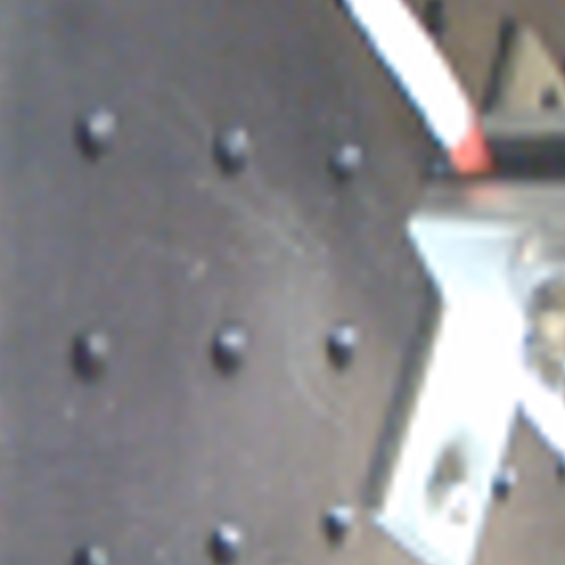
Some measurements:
What is the distance between the camera and the spot at pixel (x=151, y=20) in cm? Just the number. Answer: 12.7
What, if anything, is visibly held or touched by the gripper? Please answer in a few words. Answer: Nothing is visibly held.
Could you check if the spot at pixel (x=61, y=454) is closer to the camera than 30 centimetres? Answer yes or no. Answer: Yes.
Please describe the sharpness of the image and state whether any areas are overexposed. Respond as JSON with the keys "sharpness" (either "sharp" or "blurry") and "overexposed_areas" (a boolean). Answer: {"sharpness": "blurry", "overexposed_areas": true}
Which one is closer to the lens, the spot at pixel (x=282, y=446) or the spot @ (x=487, y=388), in this image? Answer: spot at pixel (x=282, y=446)
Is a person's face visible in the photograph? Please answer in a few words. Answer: No, no face is visible.
